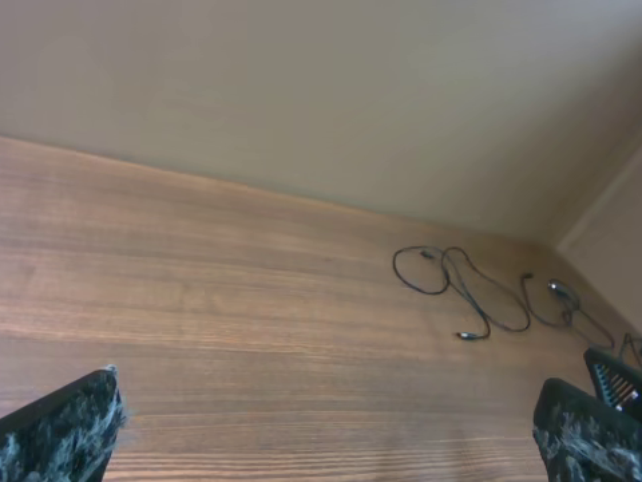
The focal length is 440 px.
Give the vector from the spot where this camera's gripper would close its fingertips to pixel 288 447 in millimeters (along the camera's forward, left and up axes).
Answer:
(334, 34, -171)

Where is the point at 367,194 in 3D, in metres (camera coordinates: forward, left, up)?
(0.898, -0.096, 0.096)

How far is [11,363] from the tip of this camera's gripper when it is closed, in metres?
0.42

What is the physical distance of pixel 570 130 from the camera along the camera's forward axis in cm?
91.3

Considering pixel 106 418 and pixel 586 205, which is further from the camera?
pixel 586 205

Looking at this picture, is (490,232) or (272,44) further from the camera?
(490,232)

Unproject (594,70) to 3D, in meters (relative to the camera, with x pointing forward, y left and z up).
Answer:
(0.833, -0.540, 0.337)

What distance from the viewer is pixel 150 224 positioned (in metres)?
0.62

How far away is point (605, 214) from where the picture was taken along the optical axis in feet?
3.42

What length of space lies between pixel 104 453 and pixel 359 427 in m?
0.43

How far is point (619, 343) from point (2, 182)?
3.583 ft

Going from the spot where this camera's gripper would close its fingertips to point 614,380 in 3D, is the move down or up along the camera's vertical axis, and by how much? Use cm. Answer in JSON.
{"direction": "down", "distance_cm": 9.5}

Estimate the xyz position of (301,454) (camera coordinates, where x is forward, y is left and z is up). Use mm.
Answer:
(429, 19, -212)

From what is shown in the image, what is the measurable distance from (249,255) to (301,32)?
0.35 meters

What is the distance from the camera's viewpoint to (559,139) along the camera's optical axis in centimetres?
92.2

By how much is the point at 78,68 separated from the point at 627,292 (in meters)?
1.16

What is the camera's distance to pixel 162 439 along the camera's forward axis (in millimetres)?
393

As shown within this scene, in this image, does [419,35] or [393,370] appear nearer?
[393,370]

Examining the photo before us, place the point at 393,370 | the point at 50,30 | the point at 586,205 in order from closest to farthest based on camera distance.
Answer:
the point at 393,370 → the point at 50,30 → the point at 586,205

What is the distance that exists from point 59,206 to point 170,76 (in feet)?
0.83

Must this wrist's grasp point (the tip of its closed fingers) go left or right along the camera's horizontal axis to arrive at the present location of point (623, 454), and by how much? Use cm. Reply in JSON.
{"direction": "right", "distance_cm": 4.6}

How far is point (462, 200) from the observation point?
0.96m

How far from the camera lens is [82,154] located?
70.1 cm

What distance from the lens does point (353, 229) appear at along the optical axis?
0.82m

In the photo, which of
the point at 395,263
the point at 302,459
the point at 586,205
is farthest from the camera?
the point at 586,205

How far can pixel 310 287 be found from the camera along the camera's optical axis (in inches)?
25.27

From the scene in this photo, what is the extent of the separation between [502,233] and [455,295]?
38.5 centimetres
